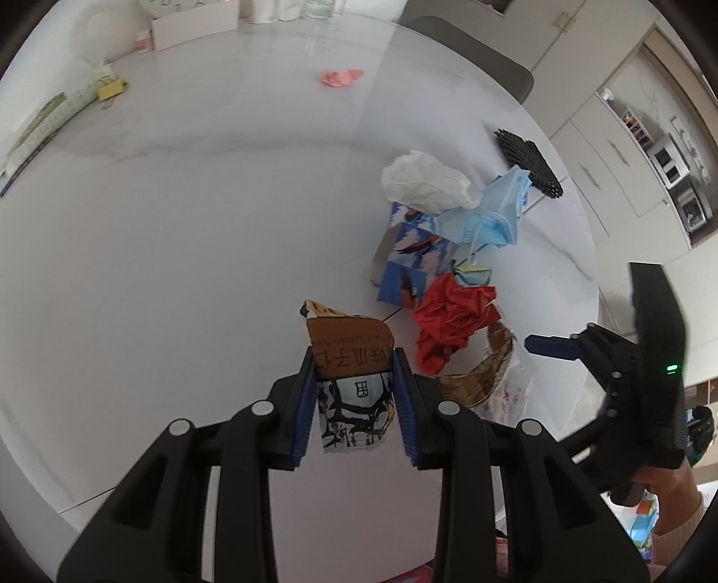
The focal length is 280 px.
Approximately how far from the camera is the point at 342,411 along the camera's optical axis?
0.103 meters

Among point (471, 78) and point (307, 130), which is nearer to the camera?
point (307, 130)

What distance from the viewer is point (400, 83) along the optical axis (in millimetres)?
362

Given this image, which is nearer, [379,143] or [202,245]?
[202,245]

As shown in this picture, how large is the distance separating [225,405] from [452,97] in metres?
0.565

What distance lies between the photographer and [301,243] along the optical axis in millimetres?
222

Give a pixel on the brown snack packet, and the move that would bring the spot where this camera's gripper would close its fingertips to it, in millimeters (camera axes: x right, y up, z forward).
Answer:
[351, 354], offset (-1, 10, -20)

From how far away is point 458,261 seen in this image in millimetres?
248

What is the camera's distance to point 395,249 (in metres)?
0.195

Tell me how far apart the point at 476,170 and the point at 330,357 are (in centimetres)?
33.5

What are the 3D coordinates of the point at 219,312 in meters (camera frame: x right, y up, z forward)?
(-0.101, -0.014, 0.189)

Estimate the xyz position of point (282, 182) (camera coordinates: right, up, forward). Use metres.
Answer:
(-0.067, 0.104, 0.237)

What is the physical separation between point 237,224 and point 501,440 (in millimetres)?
230

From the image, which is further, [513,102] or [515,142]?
[513,102]

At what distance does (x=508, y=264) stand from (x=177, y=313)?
327 mm

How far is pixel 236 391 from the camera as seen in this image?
175mm

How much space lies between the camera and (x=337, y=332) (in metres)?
0.114

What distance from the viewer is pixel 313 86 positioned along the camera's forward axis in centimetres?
30.4
